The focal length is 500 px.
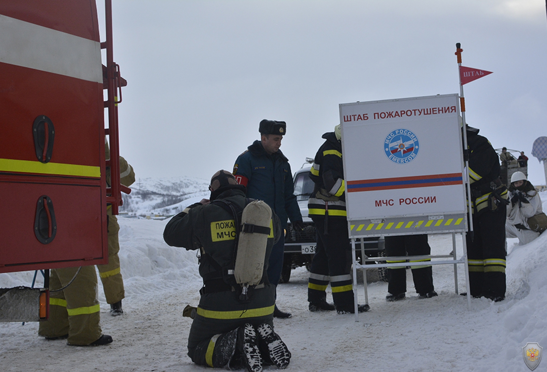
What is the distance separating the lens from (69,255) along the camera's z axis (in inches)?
125

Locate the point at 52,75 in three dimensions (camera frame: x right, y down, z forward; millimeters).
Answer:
(-1381, -692, 3162)

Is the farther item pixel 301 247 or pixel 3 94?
pixel 301 247

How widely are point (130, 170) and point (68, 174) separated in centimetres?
293

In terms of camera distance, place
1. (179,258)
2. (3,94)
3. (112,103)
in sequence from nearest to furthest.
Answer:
(3,94) < (112,103) < (179,258)

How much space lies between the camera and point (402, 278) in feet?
20.7

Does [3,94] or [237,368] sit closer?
[3,94]

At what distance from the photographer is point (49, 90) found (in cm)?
313

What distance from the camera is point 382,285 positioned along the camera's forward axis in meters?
8.14

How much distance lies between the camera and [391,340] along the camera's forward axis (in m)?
4.38

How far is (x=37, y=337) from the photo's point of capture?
205 inches

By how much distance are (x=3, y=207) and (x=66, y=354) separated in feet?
7.32

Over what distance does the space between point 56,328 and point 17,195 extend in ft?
8.96

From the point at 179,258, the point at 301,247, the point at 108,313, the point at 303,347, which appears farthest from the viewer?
the point at 179,258

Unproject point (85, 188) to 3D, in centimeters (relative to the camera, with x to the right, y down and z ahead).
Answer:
(-123, 2, 329)

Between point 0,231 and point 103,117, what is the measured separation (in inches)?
40.7

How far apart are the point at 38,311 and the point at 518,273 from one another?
5.81 meters

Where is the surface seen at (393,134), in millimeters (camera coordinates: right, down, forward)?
(1235, -533, 5203)

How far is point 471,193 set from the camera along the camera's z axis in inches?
220

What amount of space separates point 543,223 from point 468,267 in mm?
4382

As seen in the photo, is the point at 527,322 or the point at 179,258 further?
the point at 179,258

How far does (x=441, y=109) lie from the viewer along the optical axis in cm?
515

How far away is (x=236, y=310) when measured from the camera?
3.83 meters
